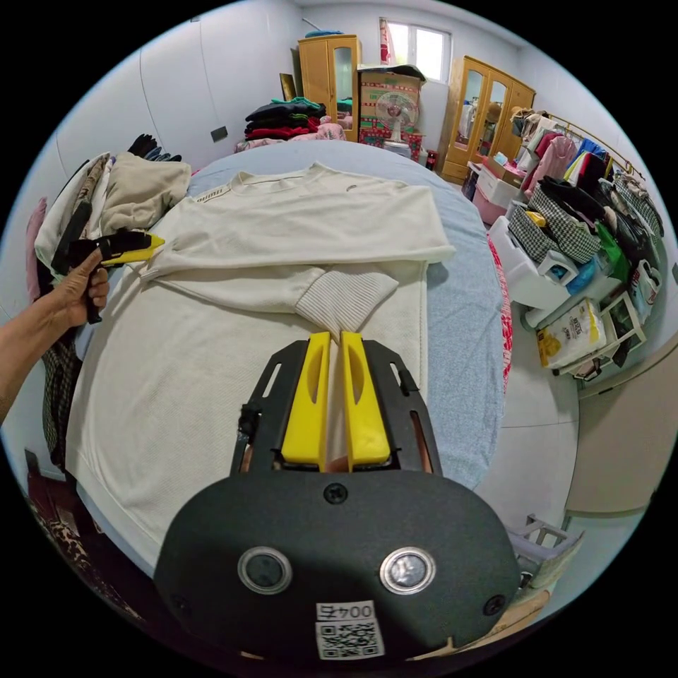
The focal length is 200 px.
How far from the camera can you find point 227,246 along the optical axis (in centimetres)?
24.6

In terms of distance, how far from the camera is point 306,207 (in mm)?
279

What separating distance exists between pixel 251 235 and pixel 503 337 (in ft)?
1.186

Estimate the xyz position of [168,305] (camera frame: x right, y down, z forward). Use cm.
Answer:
(-24.2, -5.5, 21.5)

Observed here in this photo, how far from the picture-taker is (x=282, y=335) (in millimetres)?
187

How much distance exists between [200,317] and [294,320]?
4.85 inches

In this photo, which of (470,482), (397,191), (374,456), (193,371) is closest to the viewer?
(374,456)

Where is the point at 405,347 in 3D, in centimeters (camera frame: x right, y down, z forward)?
(6.0, 0.3, 17.4)

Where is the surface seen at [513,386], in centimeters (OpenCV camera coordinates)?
(106.4, 26.0, 91.2)

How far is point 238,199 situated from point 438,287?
0.425 metres

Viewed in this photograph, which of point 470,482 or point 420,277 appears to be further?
point 420,277

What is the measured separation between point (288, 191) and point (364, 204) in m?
0.165

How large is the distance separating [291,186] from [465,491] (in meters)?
0.478

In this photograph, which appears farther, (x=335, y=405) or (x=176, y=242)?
(x=176, y=242)

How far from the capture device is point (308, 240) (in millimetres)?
235

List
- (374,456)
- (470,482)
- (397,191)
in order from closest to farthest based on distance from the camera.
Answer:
(374,456)
(470,482)
(397,191)

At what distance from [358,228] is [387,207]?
0.274ft

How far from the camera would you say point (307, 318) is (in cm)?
18.5

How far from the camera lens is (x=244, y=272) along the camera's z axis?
0.222 metres

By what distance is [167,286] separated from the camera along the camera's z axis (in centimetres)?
23.0

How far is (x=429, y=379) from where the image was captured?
6.56 inches

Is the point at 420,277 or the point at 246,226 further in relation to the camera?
the point at 246,226

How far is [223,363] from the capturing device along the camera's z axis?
0.584 feet
